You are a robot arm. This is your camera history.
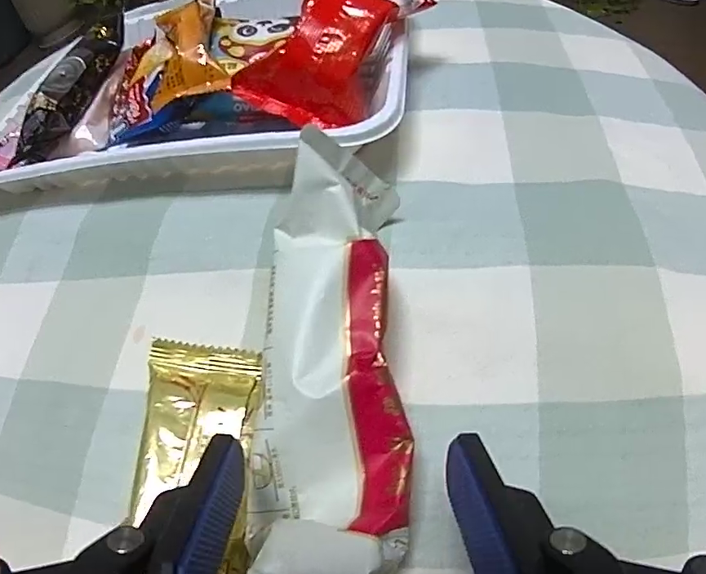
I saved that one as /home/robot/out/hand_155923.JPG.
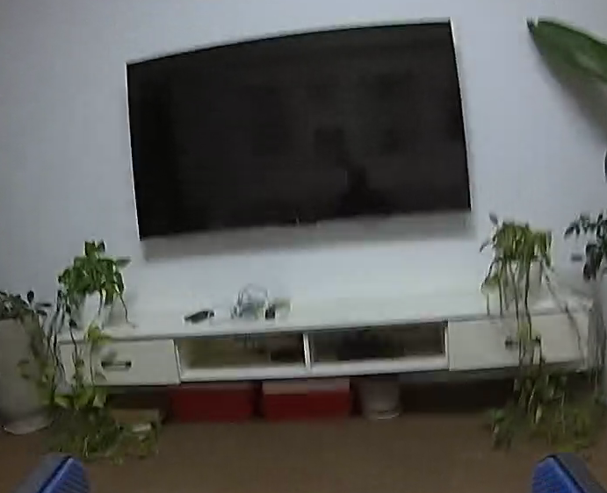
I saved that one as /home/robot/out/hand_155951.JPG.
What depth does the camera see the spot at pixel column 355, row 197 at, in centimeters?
204.4 centimetres
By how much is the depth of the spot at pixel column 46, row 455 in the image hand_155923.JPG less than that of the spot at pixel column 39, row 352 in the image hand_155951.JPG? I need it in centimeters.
180.4 centimetres
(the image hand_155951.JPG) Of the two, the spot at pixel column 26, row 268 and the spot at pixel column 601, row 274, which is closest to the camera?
The spot at pixel column 601, row 274
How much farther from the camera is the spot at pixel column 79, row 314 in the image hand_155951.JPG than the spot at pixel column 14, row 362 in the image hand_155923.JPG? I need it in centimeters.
181.8 centimetres
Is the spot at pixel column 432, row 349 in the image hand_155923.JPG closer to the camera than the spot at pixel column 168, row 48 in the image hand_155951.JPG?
Yes
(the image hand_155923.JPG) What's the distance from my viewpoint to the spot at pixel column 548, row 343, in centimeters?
16.3 centimetres
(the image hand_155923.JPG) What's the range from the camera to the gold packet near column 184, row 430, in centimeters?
14.6 centimetres
